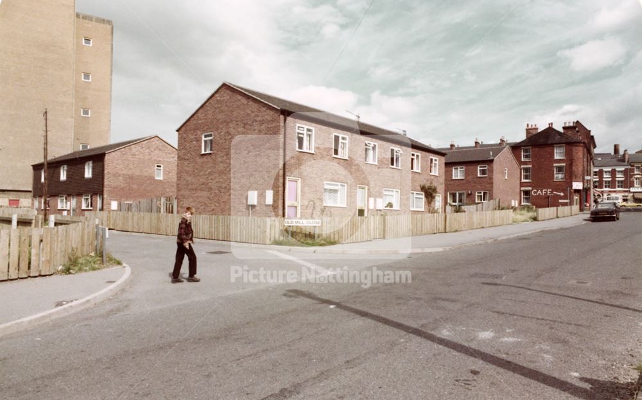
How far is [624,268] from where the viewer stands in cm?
1142

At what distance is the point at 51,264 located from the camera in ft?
34.8

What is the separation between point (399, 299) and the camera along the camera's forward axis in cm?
813

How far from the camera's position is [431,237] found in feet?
74.2

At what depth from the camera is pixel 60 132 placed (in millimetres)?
50969

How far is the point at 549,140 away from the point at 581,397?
196 ft

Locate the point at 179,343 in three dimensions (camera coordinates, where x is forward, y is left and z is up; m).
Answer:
(5.59, 1.90, -1.92)

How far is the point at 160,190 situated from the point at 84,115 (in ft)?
79.9

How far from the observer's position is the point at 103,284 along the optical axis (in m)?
9.64

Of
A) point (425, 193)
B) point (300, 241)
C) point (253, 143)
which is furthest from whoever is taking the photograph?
point (425, 193)

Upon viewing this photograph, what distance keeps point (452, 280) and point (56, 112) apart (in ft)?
181

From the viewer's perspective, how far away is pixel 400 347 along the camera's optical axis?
5.25 meters

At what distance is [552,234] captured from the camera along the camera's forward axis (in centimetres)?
2358

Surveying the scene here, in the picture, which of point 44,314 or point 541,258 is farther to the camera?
point 541,258

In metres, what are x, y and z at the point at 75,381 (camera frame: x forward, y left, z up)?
(4.35, 2.57, -1.89)

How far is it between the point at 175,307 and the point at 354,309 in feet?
11.2

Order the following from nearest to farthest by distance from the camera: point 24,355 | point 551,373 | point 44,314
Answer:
point 551,373 → point 24,355 → point 44,314

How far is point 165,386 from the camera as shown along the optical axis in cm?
416

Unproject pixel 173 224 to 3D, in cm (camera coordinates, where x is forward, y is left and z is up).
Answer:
(2522, 894, -148)

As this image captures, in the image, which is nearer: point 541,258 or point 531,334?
point 531,334

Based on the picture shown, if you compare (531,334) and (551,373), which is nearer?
(551,373)

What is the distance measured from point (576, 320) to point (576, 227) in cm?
2588

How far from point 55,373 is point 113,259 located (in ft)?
30.5
